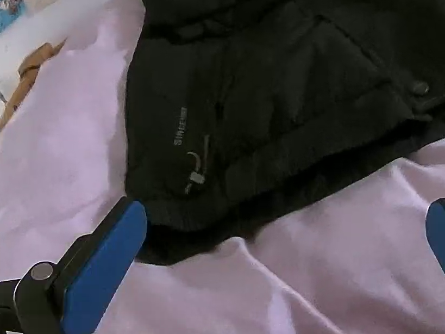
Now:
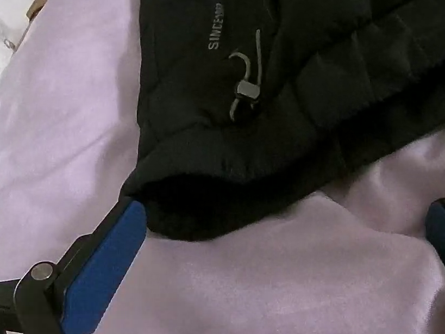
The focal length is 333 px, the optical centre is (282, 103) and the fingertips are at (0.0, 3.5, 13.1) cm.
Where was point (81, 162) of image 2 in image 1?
[82, 214]
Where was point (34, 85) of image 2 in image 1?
[40, 148]
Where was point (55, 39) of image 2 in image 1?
[56, 113]
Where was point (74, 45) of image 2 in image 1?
[73, 122]
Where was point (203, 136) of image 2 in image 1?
[164, 203]
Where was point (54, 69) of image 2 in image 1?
[56, 138]
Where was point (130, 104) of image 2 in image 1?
[118, 178]
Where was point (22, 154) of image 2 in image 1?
[32, 202]
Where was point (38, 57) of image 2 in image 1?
[43, 126]
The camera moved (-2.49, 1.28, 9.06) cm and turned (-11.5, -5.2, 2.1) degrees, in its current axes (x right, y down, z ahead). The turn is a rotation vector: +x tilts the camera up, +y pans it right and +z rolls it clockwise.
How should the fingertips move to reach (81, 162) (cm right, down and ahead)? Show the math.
In image 1: (82, 214)
Lens distortion: too large to triangulate
Depth by eye ≈ 15.5 cm
Right of the camera ≈ -10.9 cm
Down from the camera ≈ 3.2 cm
From the fingertips = (right, down, depth) − fingertips = (-10.9, 3.2, 15.5) − (0.0, 3.5, 13.1) = (-10.9, -0.3, 2.4) cm
If I closed now, would that point be between the fingertips? no
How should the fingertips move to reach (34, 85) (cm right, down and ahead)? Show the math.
In image 1: (40, 148)
Lens distortion: too large to triangulate
Depth by eye ≈ 20.8 cm
Right of the camera ≈ -19.5 cm
Down from the camera ≈ -1.4 cm
From the fingertips = (right, down, depth) − fingertips = (-19.5, -1.4, 20.8) − (0.0, 3.5, 13.1) = (-19.5, -4.9, 7.7) cm
If I closed now, would that point be between the fingertips? no
